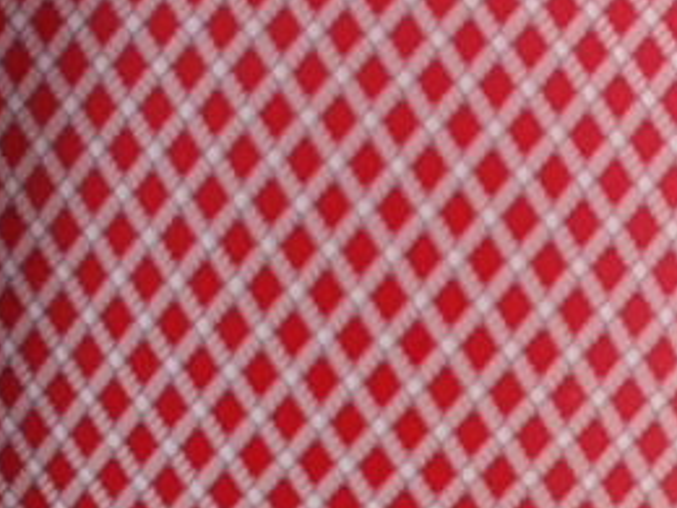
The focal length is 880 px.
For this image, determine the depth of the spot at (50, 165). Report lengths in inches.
Around 2.1in

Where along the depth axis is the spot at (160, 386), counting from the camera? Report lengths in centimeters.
Around 5.3cm

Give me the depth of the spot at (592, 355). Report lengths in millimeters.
Around 50mm

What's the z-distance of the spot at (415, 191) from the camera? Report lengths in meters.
Around 0.050m

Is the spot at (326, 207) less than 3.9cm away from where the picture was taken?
Nope

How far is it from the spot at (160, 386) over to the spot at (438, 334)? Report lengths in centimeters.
Around 1.7cm

